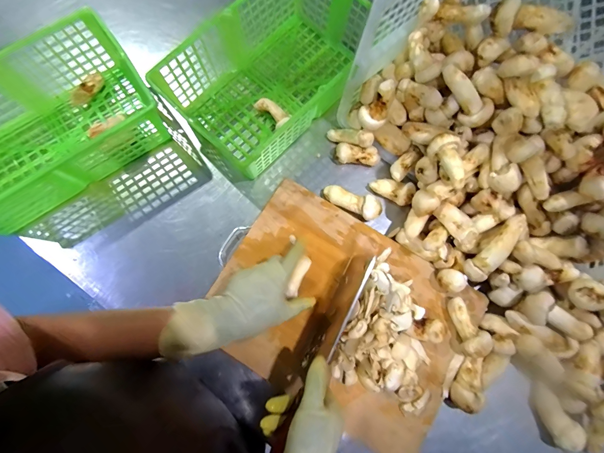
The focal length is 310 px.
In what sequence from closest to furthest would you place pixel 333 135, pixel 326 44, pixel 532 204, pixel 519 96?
pixel 519 96 < pixel 532 204 < pixel 333 135 < pixel 326 44

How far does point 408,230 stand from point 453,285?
103 mm

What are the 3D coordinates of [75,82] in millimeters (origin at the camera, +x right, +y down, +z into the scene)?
(-401, -255, 546)

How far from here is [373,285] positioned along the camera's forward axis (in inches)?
18.10

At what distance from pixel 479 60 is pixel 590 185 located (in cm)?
22.3

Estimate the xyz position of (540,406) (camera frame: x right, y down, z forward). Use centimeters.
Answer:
(36.1, 27.3, 46.7)

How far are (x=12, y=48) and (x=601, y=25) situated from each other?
0.802 meters

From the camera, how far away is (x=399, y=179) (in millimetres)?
501

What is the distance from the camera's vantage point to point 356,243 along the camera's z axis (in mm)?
496

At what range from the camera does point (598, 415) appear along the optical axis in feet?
1.366

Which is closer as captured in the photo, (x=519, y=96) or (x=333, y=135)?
(x=519, y=96)

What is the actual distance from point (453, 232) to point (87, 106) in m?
0.646

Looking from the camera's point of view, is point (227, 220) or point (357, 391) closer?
point (357, 391)

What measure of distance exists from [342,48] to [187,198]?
414 millimetres

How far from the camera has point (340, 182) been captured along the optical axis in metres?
0.545

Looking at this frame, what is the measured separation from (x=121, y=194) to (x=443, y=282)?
53.8 cm

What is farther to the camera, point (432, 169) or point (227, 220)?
point (227, 220)

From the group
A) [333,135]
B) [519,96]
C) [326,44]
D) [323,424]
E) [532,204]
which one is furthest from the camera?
[326,44]

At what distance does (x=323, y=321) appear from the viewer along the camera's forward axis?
0.473 meters

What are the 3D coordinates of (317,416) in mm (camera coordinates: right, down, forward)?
(17, 203, 330)

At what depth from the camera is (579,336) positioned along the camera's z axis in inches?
16.78

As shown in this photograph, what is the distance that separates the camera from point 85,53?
520 mm

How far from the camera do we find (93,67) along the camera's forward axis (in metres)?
0.546
